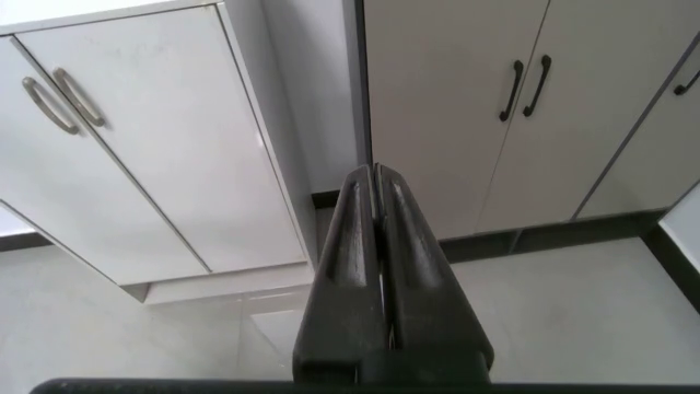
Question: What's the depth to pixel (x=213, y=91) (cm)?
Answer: approx. 64.0 centimeters

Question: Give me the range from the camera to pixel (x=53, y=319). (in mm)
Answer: approx. 1087 millimeters

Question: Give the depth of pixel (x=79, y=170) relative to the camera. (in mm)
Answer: approx. 759 millimeters

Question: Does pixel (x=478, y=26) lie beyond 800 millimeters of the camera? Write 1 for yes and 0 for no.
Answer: 0

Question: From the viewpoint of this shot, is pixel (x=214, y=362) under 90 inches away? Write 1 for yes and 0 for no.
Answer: 1

